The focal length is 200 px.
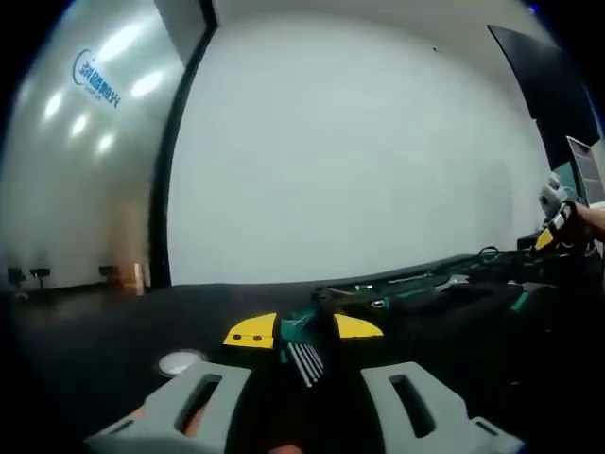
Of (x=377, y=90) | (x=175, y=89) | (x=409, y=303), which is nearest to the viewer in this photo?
(x=409, y=303)

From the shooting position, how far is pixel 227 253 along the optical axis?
613 mm

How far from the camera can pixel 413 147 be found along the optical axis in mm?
718

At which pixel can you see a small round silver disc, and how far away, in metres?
(178, 363), 0.118 metres

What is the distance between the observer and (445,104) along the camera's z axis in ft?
2.55

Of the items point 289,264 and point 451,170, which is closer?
point 289,264

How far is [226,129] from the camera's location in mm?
649

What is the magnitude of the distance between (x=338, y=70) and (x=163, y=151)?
0.84 metres

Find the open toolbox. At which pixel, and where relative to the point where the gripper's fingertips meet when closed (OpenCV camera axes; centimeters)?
(445, 288), offset (20.4, 3.9, 10.6)

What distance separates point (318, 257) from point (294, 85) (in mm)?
700

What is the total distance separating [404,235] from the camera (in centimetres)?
67.9

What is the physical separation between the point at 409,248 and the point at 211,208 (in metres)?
0.72

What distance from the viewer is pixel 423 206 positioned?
2.289 ft

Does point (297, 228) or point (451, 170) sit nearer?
point (297, 228)

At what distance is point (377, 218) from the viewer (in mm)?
673

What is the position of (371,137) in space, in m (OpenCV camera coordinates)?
(0.249, -0.349, 0.700)

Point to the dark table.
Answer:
(84,330)

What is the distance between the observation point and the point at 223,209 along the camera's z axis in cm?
62.4

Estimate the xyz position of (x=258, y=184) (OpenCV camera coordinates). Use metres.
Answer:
(-0.160, -0.140, 0.643)

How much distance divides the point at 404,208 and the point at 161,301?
789 mm
